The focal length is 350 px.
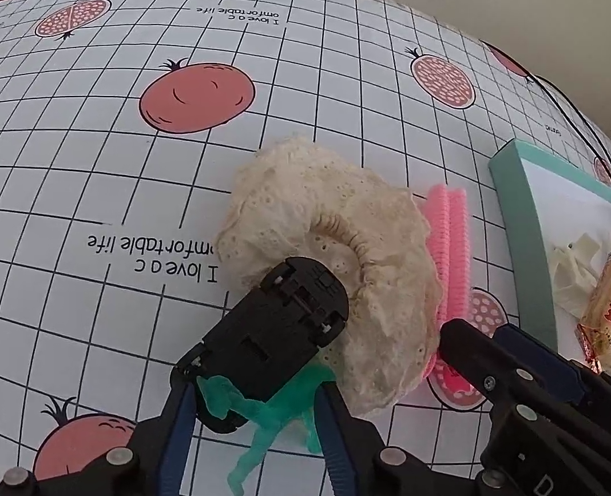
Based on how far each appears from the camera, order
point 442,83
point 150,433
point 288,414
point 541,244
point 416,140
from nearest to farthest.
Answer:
1. point 150,433
2. point 288,414
3. point 541,244
4. point 416,140
5. point 442,83

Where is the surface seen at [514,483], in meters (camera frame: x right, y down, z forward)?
(0.055, 0.054, 0.061)

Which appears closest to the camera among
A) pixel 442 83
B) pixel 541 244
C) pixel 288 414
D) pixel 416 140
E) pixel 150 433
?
pixel 150 433

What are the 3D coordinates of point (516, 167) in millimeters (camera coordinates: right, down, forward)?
(140, -57, 198)

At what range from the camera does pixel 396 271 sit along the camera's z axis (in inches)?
5.58

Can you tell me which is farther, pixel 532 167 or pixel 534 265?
pixel 532 167

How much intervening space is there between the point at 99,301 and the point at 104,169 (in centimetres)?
7.4

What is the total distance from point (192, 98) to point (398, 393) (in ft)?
0.630

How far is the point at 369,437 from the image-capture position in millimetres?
83

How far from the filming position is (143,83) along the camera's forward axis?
19.1 centimetres

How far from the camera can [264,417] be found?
112 millimetres

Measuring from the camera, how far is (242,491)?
123 mm

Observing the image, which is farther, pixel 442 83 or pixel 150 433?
pixel 442 83

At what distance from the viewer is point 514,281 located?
197 mm

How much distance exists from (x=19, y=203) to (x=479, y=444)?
29.0cm

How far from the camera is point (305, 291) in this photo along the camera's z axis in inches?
5.14

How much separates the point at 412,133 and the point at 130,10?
246 millimetres

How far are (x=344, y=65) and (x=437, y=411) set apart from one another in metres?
0.230

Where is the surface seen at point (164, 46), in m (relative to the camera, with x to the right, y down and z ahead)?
(-0.092, -0.150, 0.208)

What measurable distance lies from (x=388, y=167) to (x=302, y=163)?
80 millimetres

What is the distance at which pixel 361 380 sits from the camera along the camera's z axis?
125 millimetres

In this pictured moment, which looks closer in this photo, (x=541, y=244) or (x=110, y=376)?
(x=110, y=376)

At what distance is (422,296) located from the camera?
14.2cm
